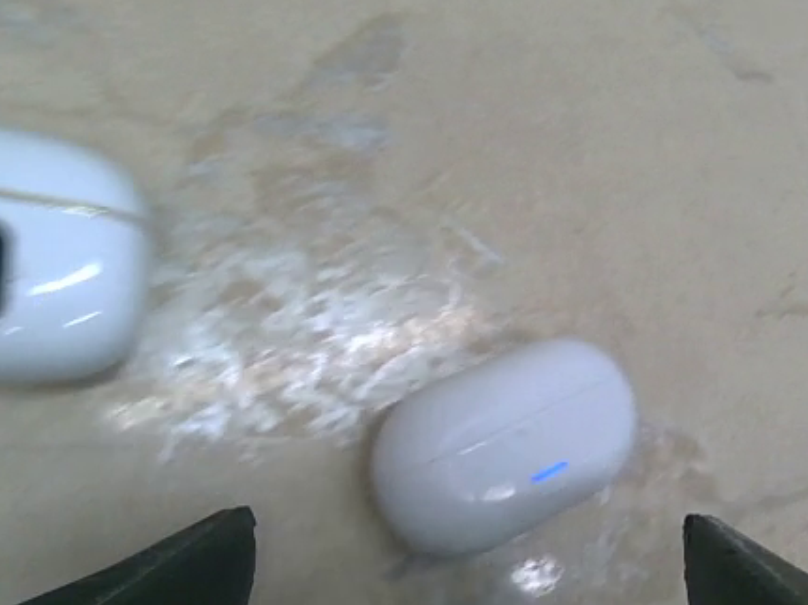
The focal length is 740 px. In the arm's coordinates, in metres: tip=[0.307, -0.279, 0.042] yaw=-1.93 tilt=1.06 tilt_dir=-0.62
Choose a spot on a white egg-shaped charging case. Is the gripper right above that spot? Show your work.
White egg-shaped charging case: at (504, 444)
Going straight down, the gripper lands at: (448, 528)
Offset right in the image ≈ 0.011 m
Offset up in the image ≈ 0.018 m
Image right, in the arm's axes = (cos(yaw), sin(yaw)) = (cos(-1.93), sin(-1.93)) = (-0.352, -0.936)
Image up, in the arm's axes = (-sin(yaw), cos(yaw)) = (0.936, -0.352)
Move = offset right * image right + offset up * image up = 0.011 * (-0.352, -0.936) + 0.018 * (0.936, -0.352) = (0.013, -0.017) m
Goal = tip + move = (0.307, -0.279) + (0.013, -0.017) = (0.320, -0.296) m
Distance to move = sqrt(0.013^2 + (-0.017)^2) = 0.021 m
Lined up (within 0.02 m)? 0.021 >= 0.02, so no
